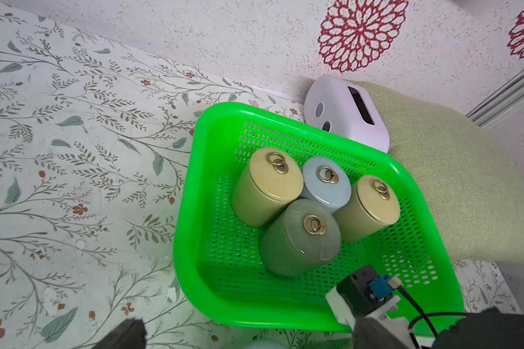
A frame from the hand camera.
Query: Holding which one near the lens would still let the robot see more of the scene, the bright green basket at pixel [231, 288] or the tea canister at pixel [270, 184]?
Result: the tea canister
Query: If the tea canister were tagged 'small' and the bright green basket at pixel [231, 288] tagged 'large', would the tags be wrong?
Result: no
